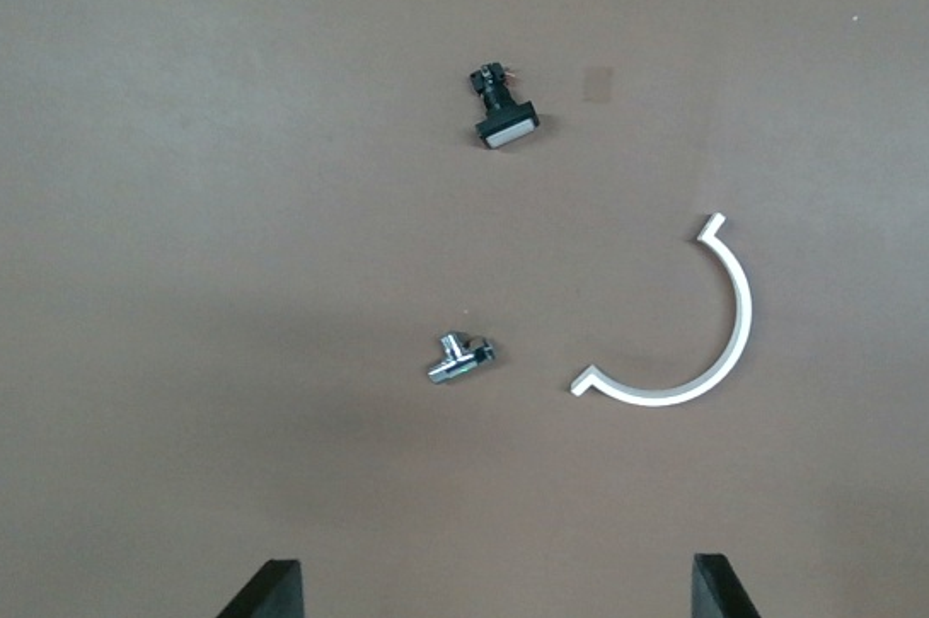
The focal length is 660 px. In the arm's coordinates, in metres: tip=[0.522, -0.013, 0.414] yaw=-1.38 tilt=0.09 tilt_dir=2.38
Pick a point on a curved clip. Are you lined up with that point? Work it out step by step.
Curved clip: pixel (592, 378)
Where the gripper would land: (564, 326)
Offset right in the image ≈ 0.023 m
Offset up in the image ≈ -0.042 m
Image right, in the arm's axes = (cos(yaw), sin(yaw)) = (cos(-1.38), sin(-1.38)) = (0.190, -0.982)
Image up, in the arm's axes = (-sin(yaw), cos(yaw)) = (0.982, 0.190)
Move = offset right * image right + offset up * image up = 0.023 * (0.190, -0.982) + (-0.042) * (0.982, 0.190) = (-0.037, -0.031) m
Target = tip + move = (0.522, -0.013) + (-0.037, -0.031) = (0.485, -0.044) m
Length of the move = sqrt((-0.037)^2 + (-0.031)^2) = 0.048 m
Lined up (within 0.02 m)? 0.048 >= 0.02, so no
